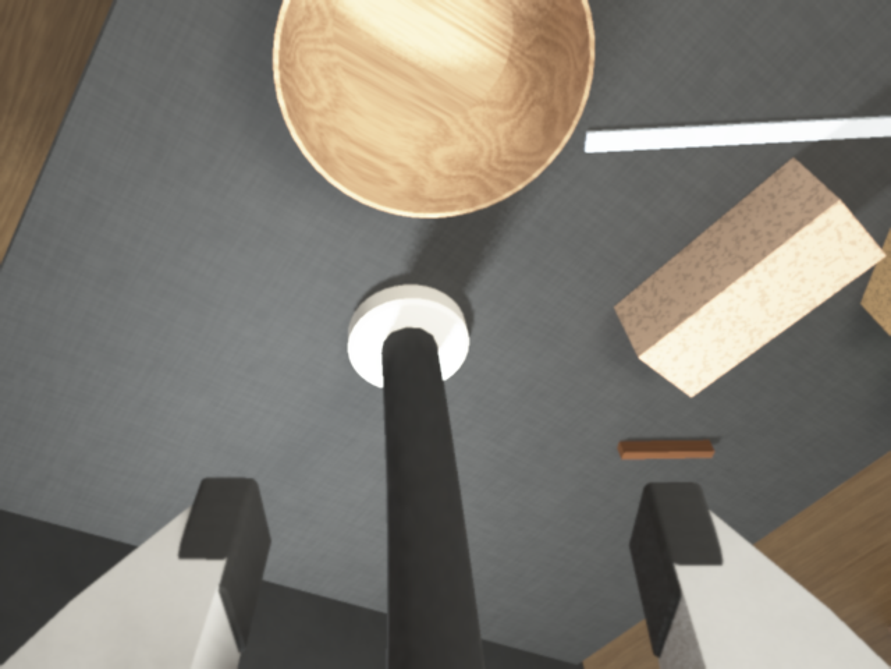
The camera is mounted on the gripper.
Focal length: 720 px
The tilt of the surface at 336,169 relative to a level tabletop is 86°.
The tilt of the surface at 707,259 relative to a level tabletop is 90°.
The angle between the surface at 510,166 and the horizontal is 82°.
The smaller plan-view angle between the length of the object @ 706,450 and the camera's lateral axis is 6°.
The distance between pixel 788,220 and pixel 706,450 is 267 mm.
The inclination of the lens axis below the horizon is 50°.
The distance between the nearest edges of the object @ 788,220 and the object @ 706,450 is 114 mm.
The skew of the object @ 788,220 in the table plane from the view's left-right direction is 48°.
